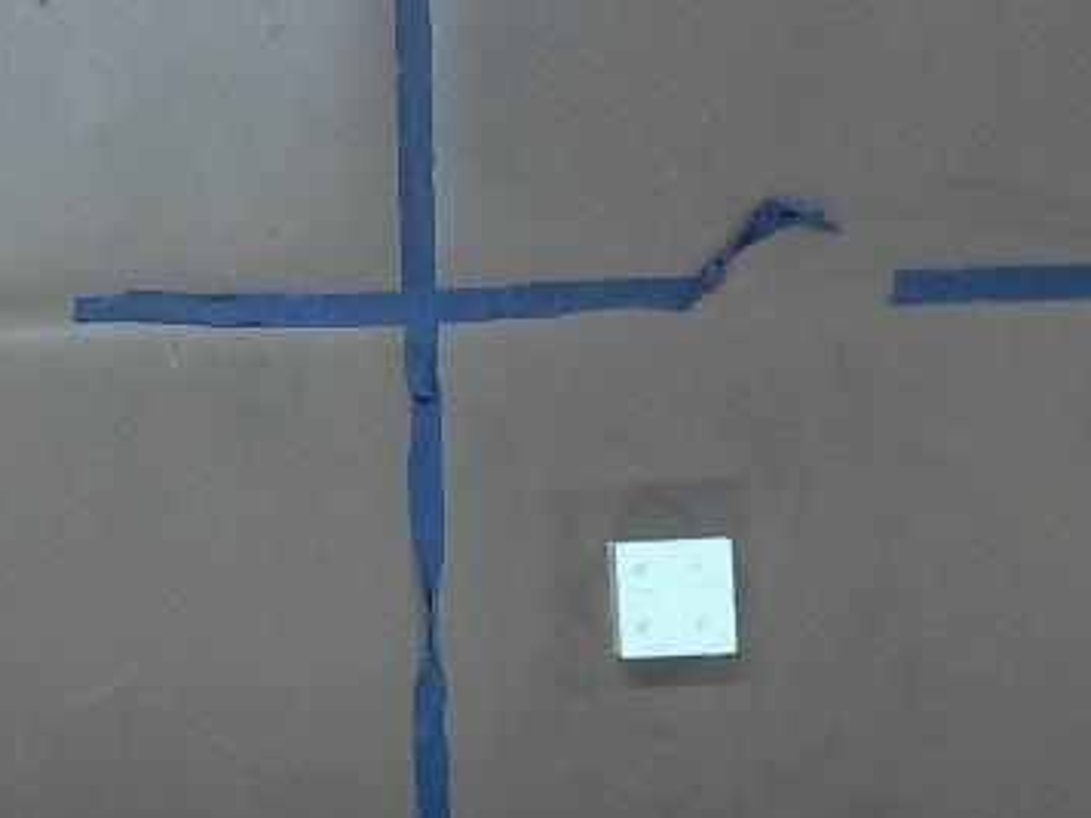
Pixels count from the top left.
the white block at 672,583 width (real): 34 mm
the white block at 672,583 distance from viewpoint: 395 mm
